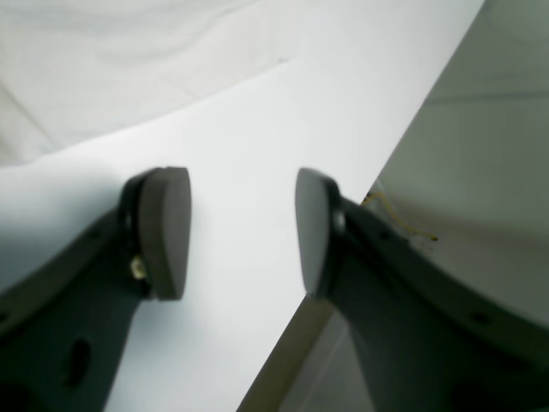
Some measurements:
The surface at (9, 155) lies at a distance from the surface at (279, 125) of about 17 cm.
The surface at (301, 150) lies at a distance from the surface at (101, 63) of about 15 cm.
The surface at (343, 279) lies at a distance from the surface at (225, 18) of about 18 cm.
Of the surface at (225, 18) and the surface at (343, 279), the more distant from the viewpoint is the surface at (225, 18).
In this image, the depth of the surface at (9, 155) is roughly 13 cm.
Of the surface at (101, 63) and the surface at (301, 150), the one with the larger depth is the surface at (301, 150).
